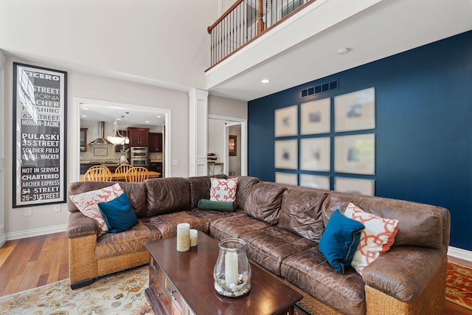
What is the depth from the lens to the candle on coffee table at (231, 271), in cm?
120.0
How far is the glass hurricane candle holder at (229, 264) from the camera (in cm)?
121.4
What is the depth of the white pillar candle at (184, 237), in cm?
174.7
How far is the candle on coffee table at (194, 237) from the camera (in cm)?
184.7
